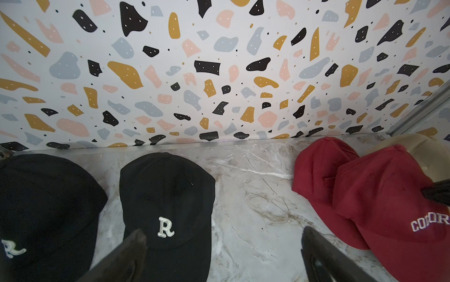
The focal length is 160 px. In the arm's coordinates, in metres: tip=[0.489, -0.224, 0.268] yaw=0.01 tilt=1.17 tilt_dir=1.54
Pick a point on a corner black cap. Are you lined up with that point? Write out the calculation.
Corner black cap: at (44, 207)
Going straight down, the gripper lands at: (209, 271)
Error right in the picture ≈ -0.269 m
Error up in the picture ≈ 0.070 m
Picture right, in the arm's axes = (cos(yaw), sin(yaw)) = (cos(0.01), sin(0.01)) = (1.000, 0.010)
Picture up, in the arm's axes = (-sin(yaw), cos(yaw)) = (-0.010, 1.000)
Move = error right × picture right + error up × picture up = -0.269 × (1.000, 0.010) + 0.070 × (-0.010, 1.000) = (-0.270, 0.067) m
New position = tip + move = (0.489, -0.224) + (-0.270, 0.067) = (0.219, -0.157) m
Distance to move = √((-0.270)² + 0.067²) = 0.278 m
Lined up (within 0.02 m)? 0.278 ≥ 0.02, so no
